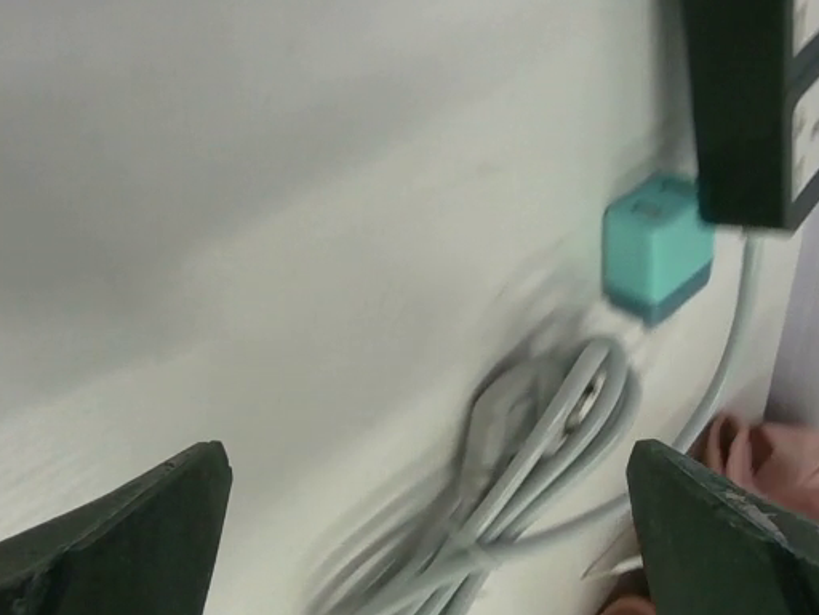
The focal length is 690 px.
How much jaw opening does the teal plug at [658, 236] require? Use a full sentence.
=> Width-wise, the teal plug at [658, 236] comes in at 0.044 m.
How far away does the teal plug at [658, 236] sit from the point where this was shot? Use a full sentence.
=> The estimated depth of the teal plug at [658, 236] from the camera is 0.248 m.
